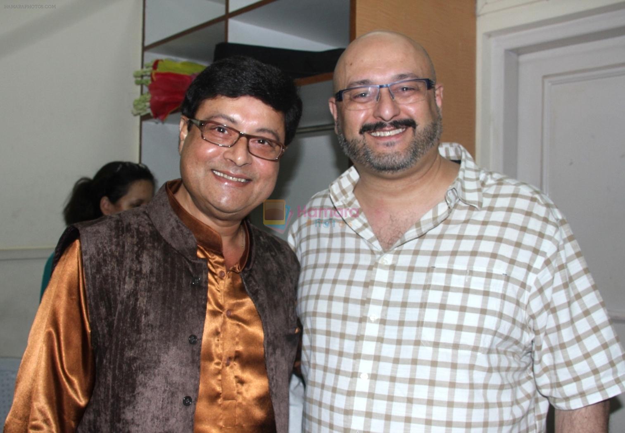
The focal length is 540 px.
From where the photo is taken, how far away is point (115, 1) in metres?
3.23

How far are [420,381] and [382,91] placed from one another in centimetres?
77

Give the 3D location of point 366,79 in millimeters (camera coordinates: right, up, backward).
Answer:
(149, 382, -1499)

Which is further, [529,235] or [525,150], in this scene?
[525,150]

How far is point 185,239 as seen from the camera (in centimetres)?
138

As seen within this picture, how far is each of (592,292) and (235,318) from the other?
88 centimetres

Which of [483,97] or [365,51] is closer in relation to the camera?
[365,51]

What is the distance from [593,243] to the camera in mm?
2254

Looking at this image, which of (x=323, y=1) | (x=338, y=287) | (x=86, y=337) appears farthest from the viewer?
(x=323, y=1)

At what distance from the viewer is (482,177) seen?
1473mm

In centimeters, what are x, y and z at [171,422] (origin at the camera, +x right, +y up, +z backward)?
(-32, -47, -123)

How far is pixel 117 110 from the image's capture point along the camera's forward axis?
324 cm

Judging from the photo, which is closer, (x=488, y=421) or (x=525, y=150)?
(x=488, y=421)

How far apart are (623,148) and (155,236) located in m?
1.87

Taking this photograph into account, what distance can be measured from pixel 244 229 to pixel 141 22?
228 centimetres

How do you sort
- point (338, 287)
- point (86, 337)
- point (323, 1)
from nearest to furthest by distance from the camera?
point (86, 337) < point (338, 287) < point (323, 1)

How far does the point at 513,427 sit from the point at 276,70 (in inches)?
42.9

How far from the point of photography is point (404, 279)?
1.40 m

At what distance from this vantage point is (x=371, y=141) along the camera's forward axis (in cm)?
147

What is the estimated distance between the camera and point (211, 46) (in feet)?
10.2

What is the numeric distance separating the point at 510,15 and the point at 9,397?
8.29ft

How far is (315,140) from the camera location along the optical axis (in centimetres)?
277

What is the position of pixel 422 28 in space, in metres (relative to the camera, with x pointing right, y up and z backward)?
(0.43, 0.74, -2.11)
